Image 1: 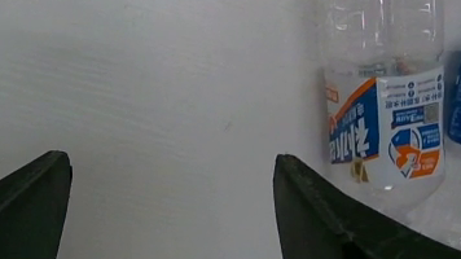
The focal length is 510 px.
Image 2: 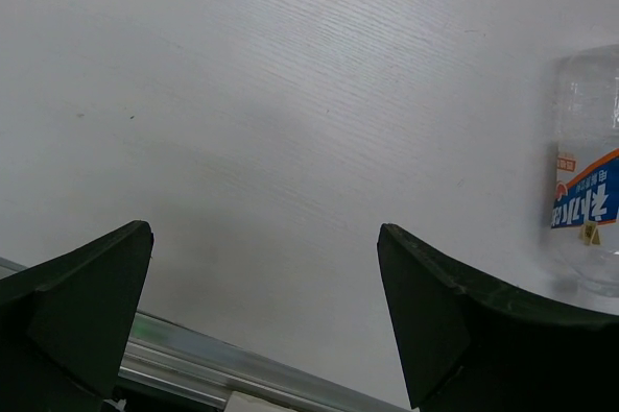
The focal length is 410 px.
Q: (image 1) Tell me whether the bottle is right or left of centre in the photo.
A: right
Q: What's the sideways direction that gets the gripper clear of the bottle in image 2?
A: left
